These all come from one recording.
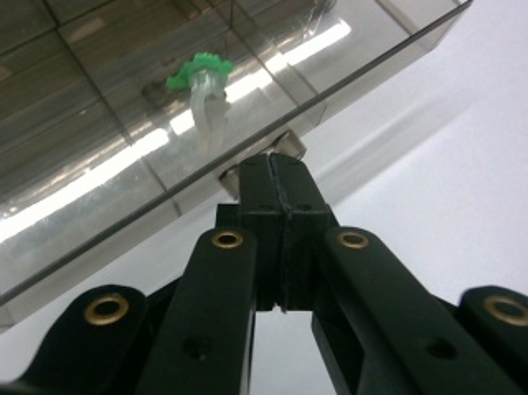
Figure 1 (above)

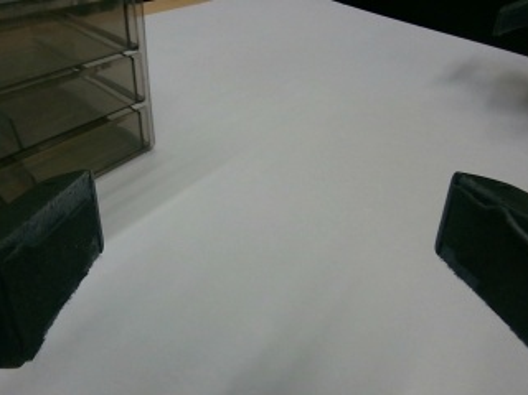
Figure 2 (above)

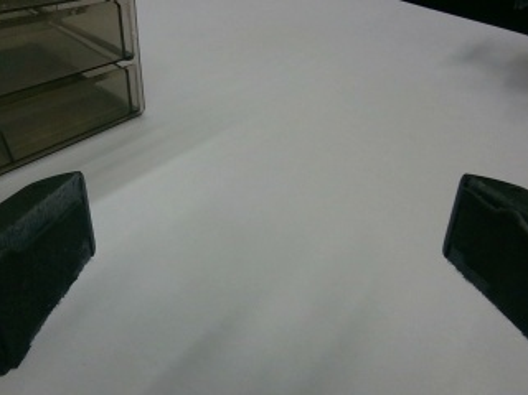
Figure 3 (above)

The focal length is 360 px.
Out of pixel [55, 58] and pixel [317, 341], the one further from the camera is pixel [55, 58].
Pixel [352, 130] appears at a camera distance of 24.9cm.
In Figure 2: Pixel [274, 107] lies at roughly 31.4cm from the camera.
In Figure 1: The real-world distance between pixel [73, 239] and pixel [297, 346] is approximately 11.8cm.
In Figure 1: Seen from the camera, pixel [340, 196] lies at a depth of 18.6cm.
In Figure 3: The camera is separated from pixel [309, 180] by 20.3cm.
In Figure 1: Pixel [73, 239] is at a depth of 17.0cm.
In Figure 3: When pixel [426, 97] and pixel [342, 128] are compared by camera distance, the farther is pixel [426, 97].
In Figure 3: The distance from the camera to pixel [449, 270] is 17.0cm.
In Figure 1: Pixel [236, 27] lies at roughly 19.1cm from the camera.
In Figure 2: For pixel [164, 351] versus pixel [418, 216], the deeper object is pixel [418, 216].
